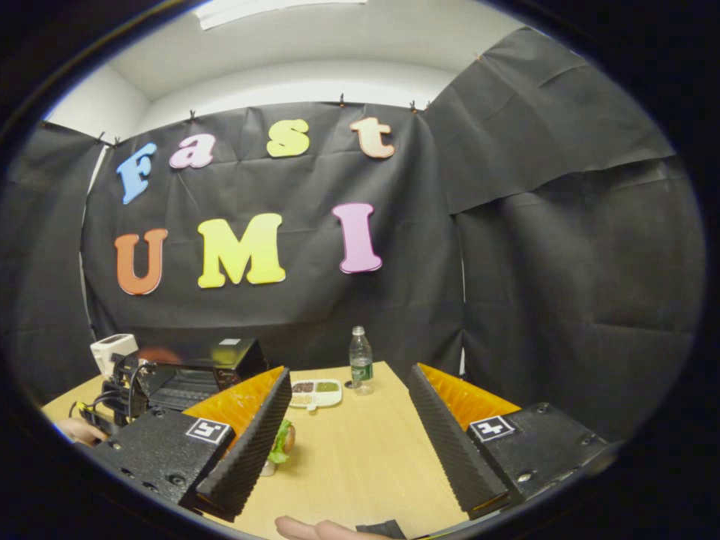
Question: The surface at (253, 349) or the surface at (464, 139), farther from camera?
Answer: The surface at (464, 139)

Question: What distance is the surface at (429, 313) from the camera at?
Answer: 0.970 m

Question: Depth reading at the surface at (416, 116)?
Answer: 1.047 m

